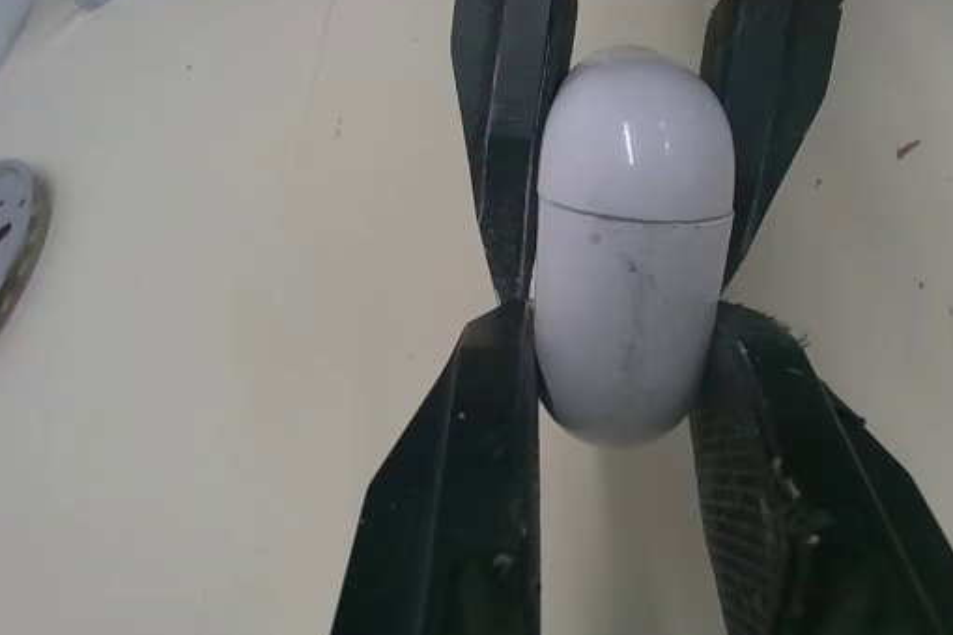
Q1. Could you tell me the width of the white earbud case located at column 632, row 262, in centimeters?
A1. 2.0 cm

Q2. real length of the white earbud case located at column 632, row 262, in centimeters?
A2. 4.5 cm

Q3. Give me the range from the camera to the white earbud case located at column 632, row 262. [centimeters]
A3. 7.5 cm

